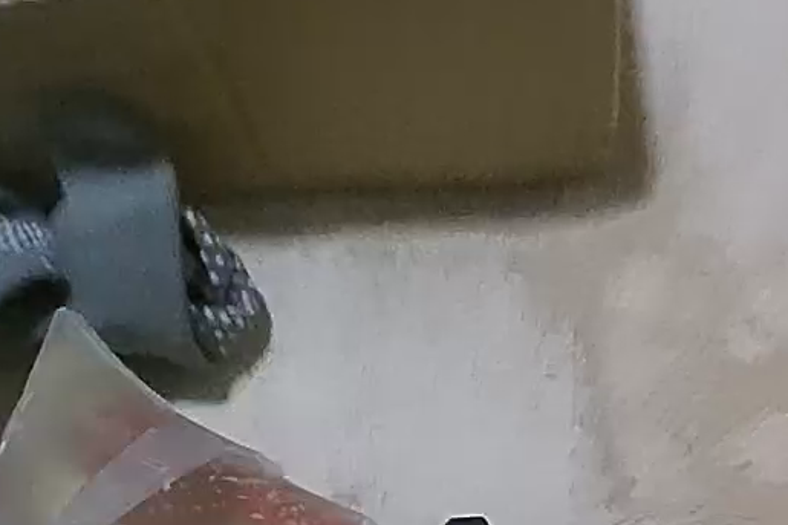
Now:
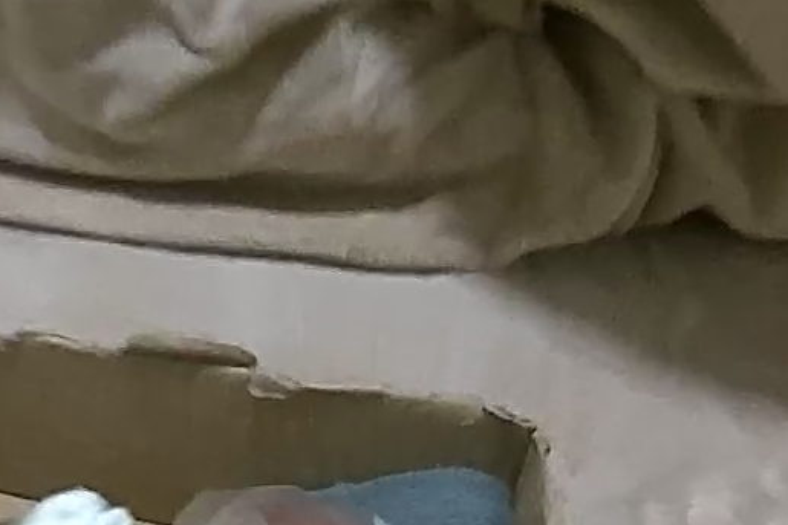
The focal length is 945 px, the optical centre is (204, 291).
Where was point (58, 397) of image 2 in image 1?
out of view
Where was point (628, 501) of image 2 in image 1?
out of view
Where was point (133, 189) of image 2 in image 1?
out of view
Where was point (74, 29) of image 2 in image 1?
out of view
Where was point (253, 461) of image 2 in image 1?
out of view
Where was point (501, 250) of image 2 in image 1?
out of view
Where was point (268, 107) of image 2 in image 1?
out of view
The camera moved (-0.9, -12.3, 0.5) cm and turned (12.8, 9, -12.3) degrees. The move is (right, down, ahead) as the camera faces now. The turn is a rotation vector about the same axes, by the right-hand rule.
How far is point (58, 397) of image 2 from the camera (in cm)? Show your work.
Match in image 1: out of view, so can't triangulate
Depth ~ 25.8 cm
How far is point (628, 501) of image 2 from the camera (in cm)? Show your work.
Match in image 1: out of view, so can't triangulate
Depth ~ 27.5 cm
